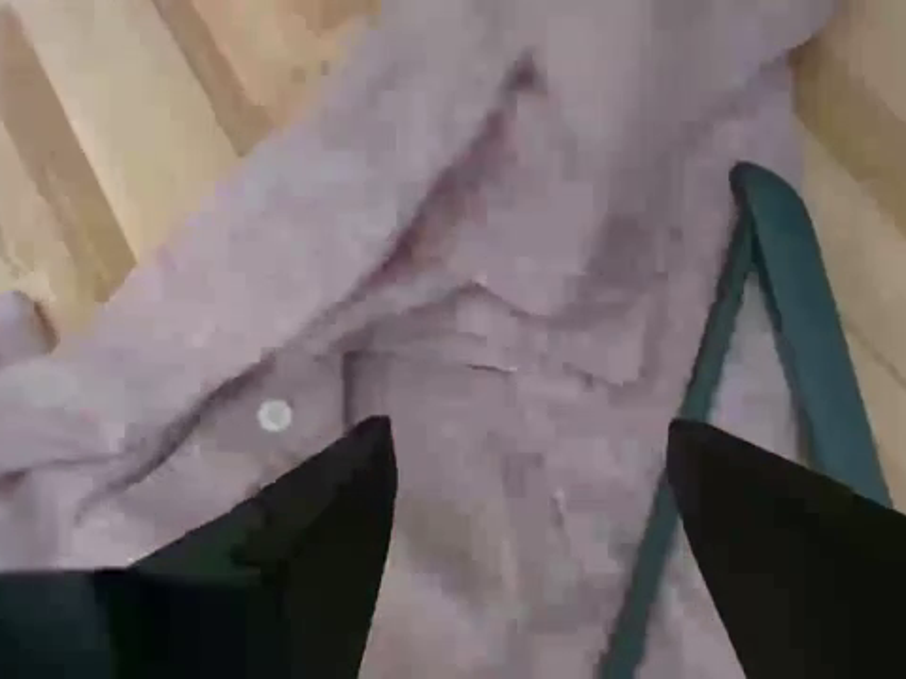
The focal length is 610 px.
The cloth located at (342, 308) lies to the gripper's left.
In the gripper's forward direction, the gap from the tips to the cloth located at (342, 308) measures 11.4 centimeters.
